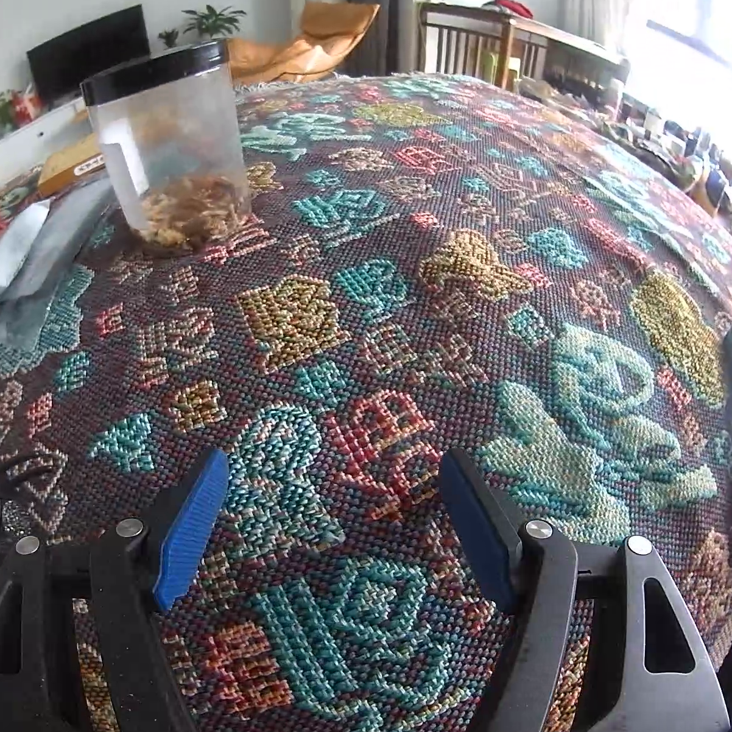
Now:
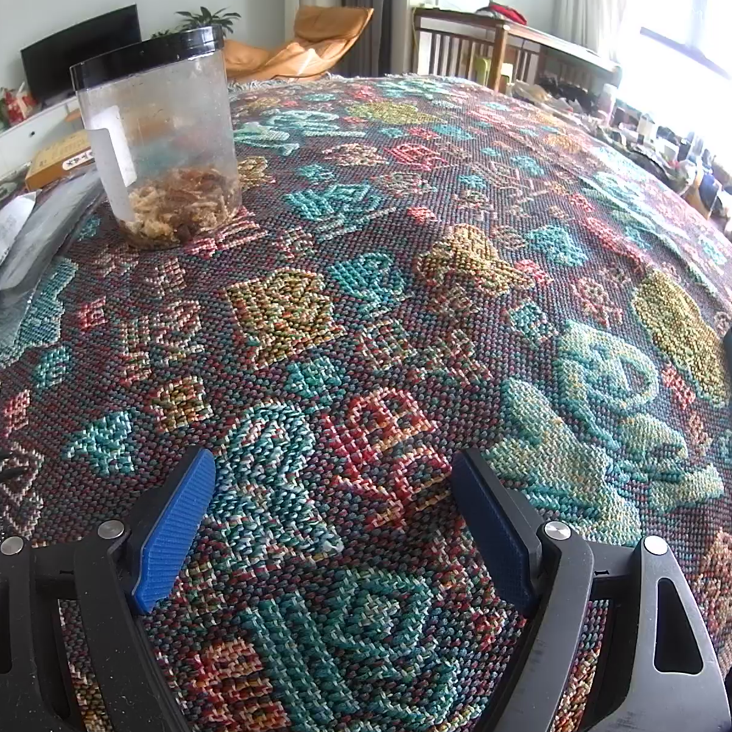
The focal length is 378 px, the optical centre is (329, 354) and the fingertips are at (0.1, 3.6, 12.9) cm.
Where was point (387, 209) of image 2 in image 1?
[391, 215]
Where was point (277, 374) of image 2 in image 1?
[286, 378]
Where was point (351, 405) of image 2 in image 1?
[355, 407]
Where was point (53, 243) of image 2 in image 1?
[69, 250]
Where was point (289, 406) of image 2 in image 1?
[297, 408]
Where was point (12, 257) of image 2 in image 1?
[29, 264]
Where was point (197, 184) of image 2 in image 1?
[207, 192]
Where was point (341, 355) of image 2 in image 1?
[346, 359]
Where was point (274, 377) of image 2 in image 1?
[283, 380]
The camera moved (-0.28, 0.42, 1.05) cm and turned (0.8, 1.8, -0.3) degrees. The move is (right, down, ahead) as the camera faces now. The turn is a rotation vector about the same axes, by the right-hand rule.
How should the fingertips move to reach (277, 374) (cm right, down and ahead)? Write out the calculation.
Same point in image 1: (286, 378)
Lens distortion: small
With the camera's turn undone = (286, 378) rotated by (-0.8, -1.8, 0.3) degrees = (274, 383)
Disparity in y = 383 − 374 = 9 px, too small to triangulate
Depth by eye ≈ 14.4 cm
Right of the camera = (x − centre x) × depth / focal length = (277 − 329) × 14.4 / 378 = -2.0 cm
Down from the camera = (y − centre y) × depth / focal length = (374 − 354) × 14.4 / 378 = 0.8 cm
From the fingertips = (right, down, depth) − fingertips = (-2.0, 0.8, 14.4) − (0.1, 3.6, 12.9) = (-2.1, -2.8, 1.5) cm
Between the fingers? no
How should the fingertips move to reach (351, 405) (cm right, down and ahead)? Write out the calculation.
Same point in image 1: (355, 407)
Lens distortion: small
With the camera's turn undone = (355, 407) rotated by (-0.8, -1.8, 0.3) degrees = (343, 412)
Disparity in x = 343 − 351 = -8 px, too small to triangulate
Depth by eye ≈ 13.6 cm
Right of the camera = (x − centre x) × depth / focal length = (351 − 329) × 13.6 / 378 = 0.8 cm
Down from the camera = (y − centre y) × depth / focal length = (405 − 354) × 13.6 / 378 = 1.8 cm
From the fingertips = (right, down, depth) − fingertips = (0.8, 1.8, 13.6) − (0.1, 3.6, 12.9) = (0.7, -1.8, 0.7) cm
Between the fingers? maybe
